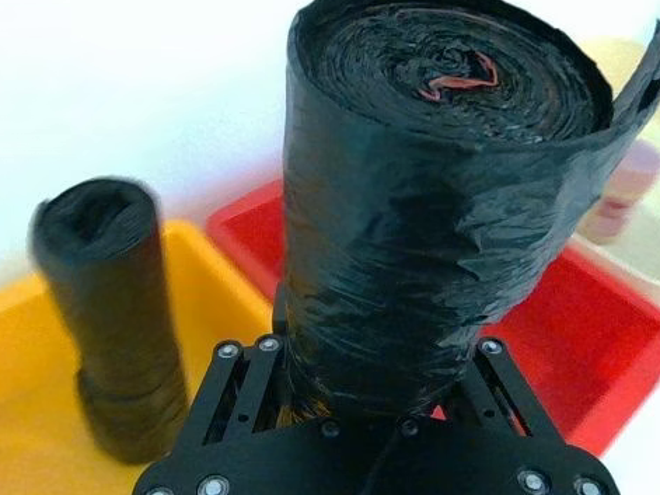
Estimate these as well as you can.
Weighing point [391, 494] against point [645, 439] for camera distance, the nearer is point [391, 494].
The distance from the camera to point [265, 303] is 12.2 inches.
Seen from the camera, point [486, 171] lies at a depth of 2.7 inches.
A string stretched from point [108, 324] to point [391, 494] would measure 6.1 inches.
